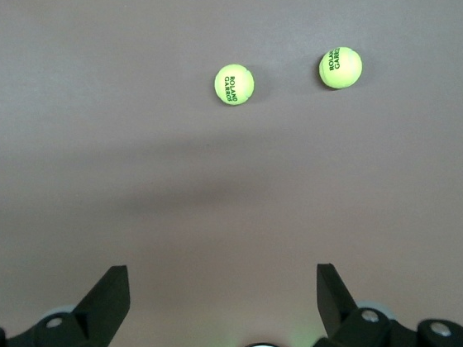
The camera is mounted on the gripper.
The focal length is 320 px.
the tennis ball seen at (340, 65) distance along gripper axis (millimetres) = 365
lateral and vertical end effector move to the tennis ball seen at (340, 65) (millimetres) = 168 right and 160 up
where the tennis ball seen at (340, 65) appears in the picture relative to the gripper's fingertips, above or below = above
